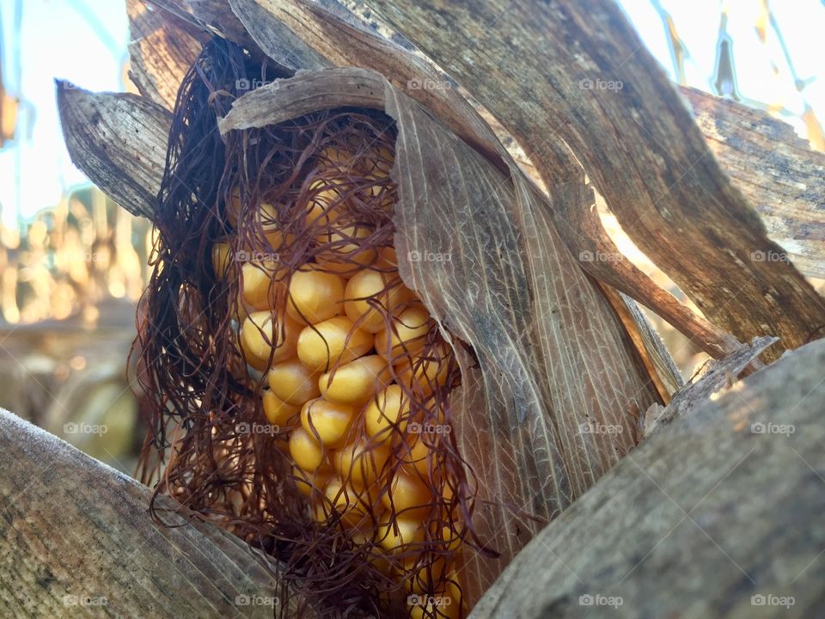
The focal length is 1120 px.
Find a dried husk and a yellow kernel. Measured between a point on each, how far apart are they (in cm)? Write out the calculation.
Dried husk: at (495, 314), depth: about 15.3 cm
Yellow kernel: at (332, 343), depth: about 15.6 cm
Gap in the image plane: about 2.3 cm
Depth gap = 15.6 - 15.3 = 0.3 cm
Distance = sqrt(gap in the image plane^2 + depth gap^2) = sqrt(2.3^2 + 0.3^2) = 2.3 cm
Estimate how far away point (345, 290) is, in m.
0.16
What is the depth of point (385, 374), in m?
0.16
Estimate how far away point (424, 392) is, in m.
0.15
